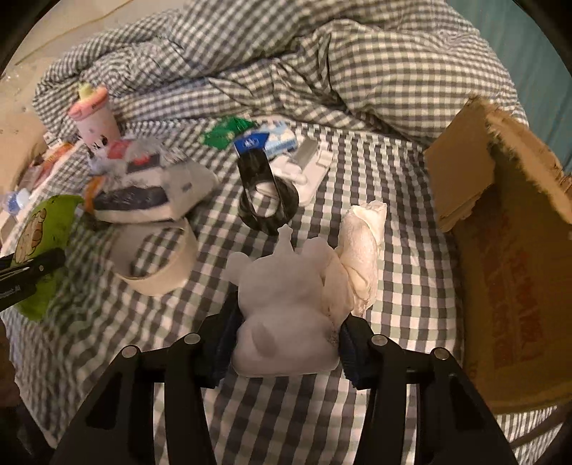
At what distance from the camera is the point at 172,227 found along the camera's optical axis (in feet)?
0.683

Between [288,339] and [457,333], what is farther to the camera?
[457,333]

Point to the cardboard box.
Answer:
(507,250)

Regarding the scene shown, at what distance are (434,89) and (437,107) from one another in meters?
0.028

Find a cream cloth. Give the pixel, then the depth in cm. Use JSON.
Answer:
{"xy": [361, 257], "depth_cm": 10.9}

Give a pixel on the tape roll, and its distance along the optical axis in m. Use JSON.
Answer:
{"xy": [157, 257], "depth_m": 0.186}

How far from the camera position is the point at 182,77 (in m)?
0.285

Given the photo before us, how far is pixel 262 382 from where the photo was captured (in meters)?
0.135

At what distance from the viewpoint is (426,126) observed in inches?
9.54

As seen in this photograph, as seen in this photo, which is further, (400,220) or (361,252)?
(400,220)

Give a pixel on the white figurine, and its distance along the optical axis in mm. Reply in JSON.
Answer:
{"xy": [282, 307], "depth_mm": 94}

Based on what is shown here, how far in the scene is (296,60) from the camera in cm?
26.6

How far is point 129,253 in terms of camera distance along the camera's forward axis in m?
0.186

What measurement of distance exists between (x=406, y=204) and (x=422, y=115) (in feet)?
0.484

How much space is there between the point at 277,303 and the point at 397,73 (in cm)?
32.1

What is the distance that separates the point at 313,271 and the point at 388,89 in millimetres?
288

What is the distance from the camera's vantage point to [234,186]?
242 mm

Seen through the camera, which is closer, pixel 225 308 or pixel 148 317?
pixel 225 308

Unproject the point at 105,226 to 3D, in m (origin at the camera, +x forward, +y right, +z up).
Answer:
(0.203, -0.221, 0.017)

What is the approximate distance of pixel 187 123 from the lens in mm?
329

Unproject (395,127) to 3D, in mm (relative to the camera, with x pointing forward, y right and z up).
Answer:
(280, 169, 174)
